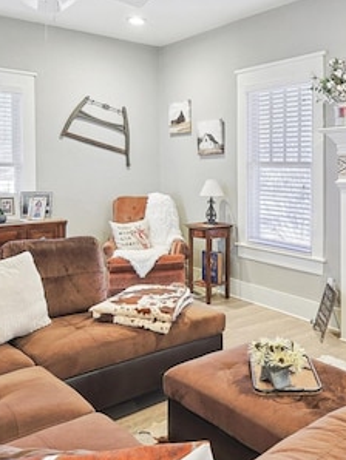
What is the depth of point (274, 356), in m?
2.037
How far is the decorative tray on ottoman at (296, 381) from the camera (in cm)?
198.7
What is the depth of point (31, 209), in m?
4.781
